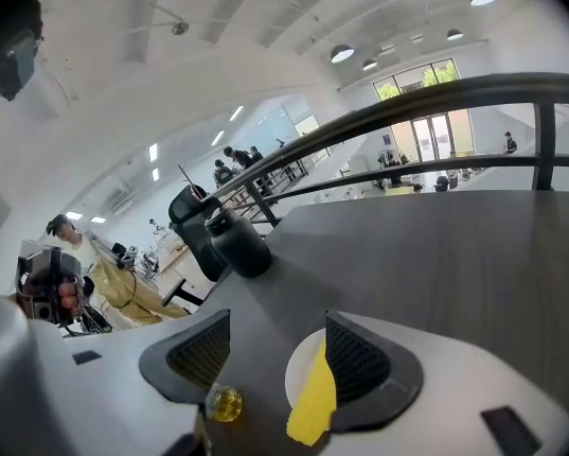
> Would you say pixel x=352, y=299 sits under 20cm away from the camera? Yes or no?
No
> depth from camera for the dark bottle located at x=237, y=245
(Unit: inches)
16.6
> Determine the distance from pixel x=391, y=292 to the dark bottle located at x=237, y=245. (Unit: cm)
36.9
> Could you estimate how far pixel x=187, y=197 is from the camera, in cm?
87.1
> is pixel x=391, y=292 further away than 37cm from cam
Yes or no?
No
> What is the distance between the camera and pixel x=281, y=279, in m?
0.403
